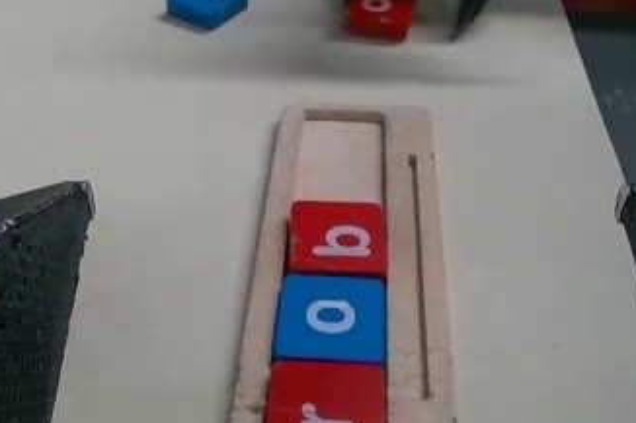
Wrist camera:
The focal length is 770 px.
1. Would the blue block at (332,316) go between two walls 5.6cm apart? Write 1 for yes and 0 for no.
1
2. From where this photo was taken, how far away is the blue block at (332,316) (cm)? Number only.
22.6
